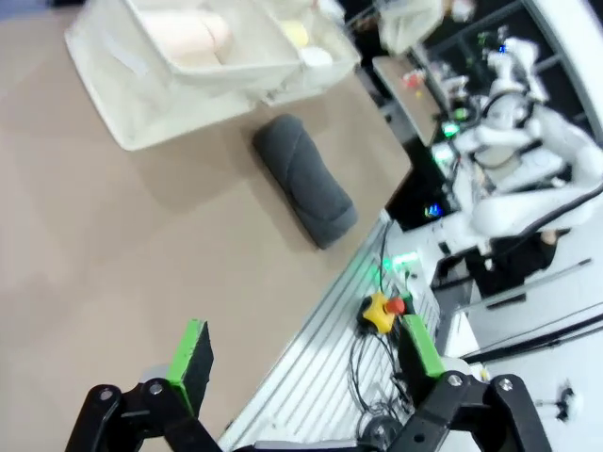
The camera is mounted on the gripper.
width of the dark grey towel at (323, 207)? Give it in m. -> Roughly 0.070 m
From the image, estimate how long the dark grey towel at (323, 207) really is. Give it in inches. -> Roughly 8.0 in
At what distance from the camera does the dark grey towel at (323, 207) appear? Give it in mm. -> Roughly 508 mm
